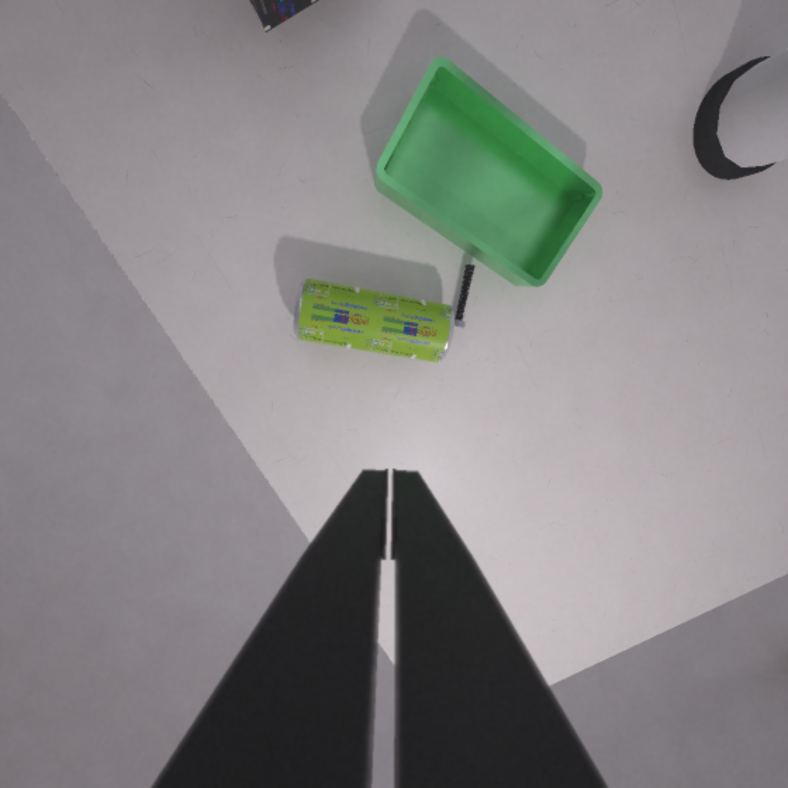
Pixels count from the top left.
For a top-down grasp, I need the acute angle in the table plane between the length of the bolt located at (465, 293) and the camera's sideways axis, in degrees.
about 80°

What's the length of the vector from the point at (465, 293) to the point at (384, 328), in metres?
about 0.09m

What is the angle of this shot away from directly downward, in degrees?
about 17°

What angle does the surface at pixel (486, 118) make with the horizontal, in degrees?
about 89°

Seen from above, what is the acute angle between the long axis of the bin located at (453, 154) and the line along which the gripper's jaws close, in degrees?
about 30°

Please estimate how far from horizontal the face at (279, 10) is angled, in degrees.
about 90°

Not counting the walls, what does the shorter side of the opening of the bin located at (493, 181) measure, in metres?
about 0.08m

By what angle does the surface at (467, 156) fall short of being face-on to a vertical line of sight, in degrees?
about 0°

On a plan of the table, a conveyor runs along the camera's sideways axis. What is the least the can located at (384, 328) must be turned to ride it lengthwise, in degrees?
about 10°

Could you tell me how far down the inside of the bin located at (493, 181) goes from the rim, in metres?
about 0.03m

